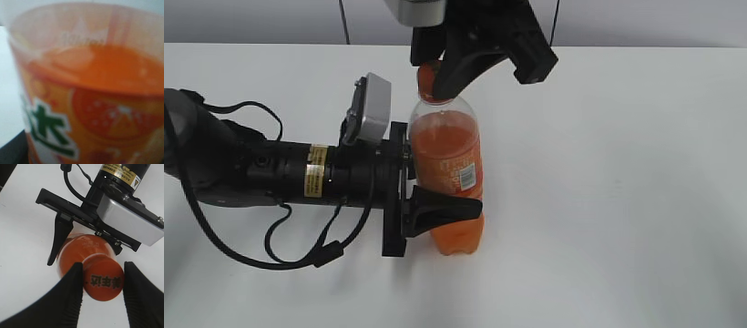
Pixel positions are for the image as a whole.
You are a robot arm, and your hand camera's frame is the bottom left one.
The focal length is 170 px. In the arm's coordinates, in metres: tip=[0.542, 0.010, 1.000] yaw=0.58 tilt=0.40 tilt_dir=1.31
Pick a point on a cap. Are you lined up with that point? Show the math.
Cap: pixel (104, 280)
Going straight down, the gripper lands at: (104, 275)
Offset right in the image: about -0.003 m
Offset up in the image: about 0.001 m
Image right, in the arm's axes = (cos(yaw), sin(yaw)) = (cos(0.58), sin(0.58)) = (0.836, 0.548)
Image up, in the arm's axes = (-sin(yaw), cos(yaw)) = (-0.548, 0.836)
Move = offset right * image right + offset up * image up = -0.003 * (0.836, 0.548) + 0.001 * (-0.548, 0.836) = (-0.003, -0.001) m
Goal = tip + move = (0.542, 0.010) + (-0.003, -0.001) = (0.539, 0.009) m
Length of the move = sqrt((-0.003)^2 + (-0.001)^2) = 0.003 m
Lined up (within 0.02 m)? 0.003 < 0.02, so yes
